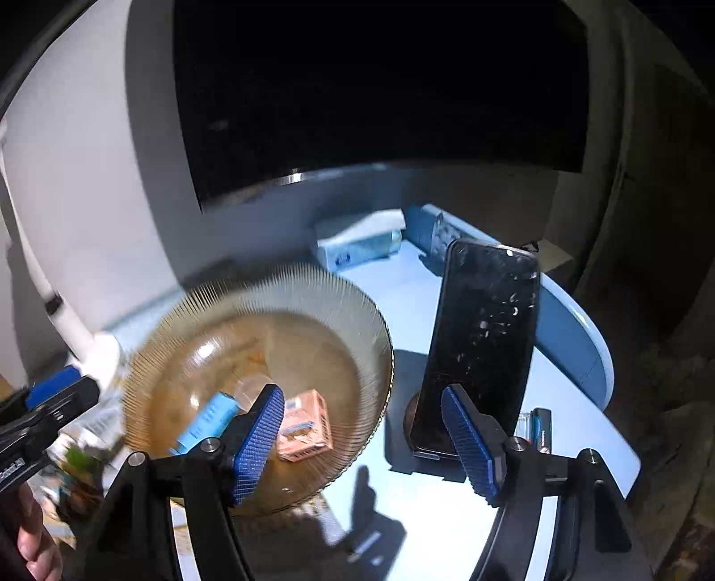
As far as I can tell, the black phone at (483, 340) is 185 millimeters from the camera.
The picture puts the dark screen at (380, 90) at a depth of 254 millimeters.
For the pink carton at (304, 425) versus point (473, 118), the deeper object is point (473, 118).
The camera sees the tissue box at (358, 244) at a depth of 418 millimeters.
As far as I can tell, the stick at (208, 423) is 208 millimeters from the camera.
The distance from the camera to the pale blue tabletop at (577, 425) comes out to 219 millimeters.
